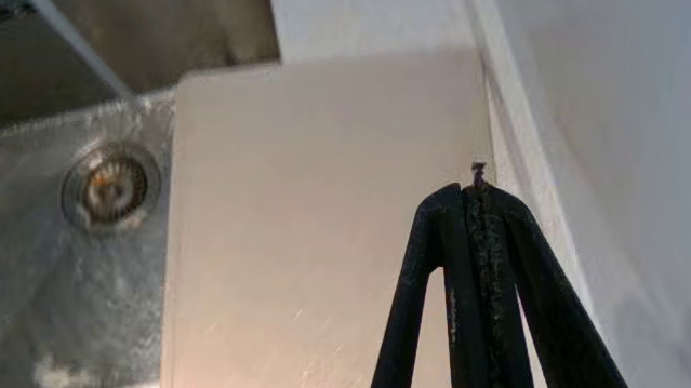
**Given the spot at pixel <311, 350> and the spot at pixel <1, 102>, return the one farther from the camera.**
The spot at pixel <1, 102>.

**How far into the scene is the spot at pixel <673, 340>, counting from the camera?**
15.9in.

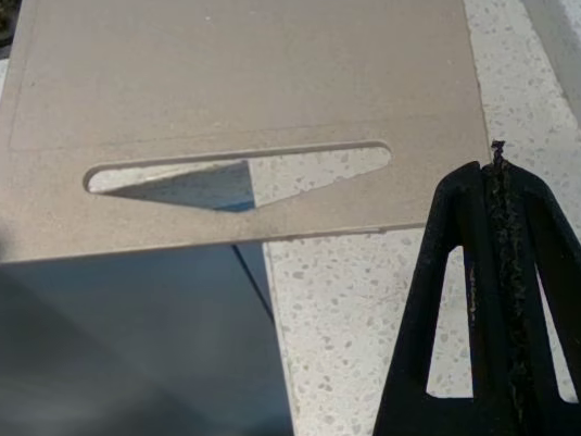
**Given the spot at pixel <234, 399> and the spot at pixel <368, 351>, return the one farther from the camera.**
The spot at pixel <234, 399>.

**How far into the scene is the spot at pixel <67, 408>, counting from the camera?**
27.4in.

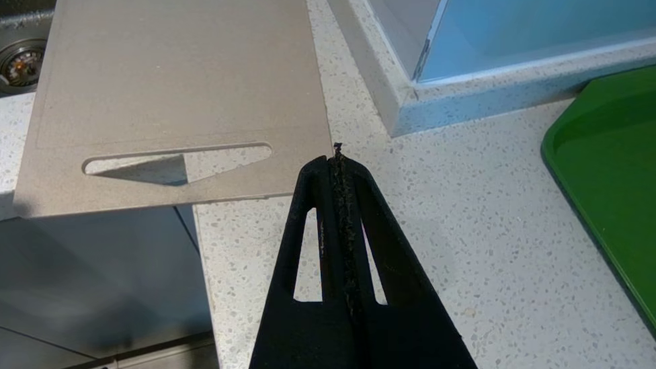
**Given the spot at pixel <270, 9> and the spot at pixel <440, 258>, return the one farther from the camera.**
The spot at pixel <270, 9>.

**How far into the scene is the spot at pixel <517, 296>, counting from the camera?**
12.5in.

